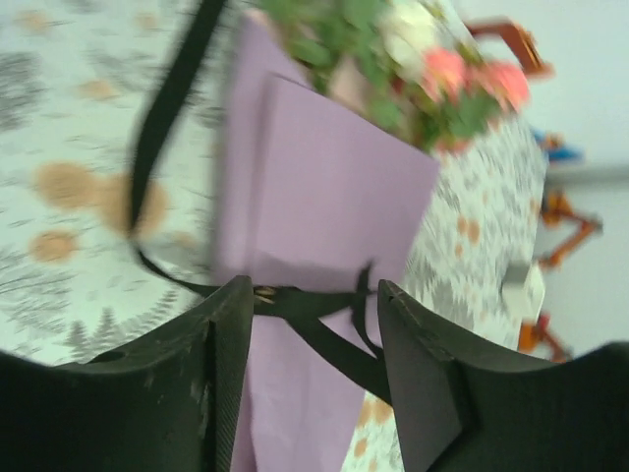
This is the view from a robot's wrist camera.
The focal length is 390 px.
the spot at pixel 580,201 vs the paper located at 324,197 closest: The paper located at 324,197.
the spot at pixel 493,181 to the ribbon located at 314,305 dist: 18.6 inches.
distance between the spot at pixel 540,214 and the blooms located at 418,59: 25.5 inches.
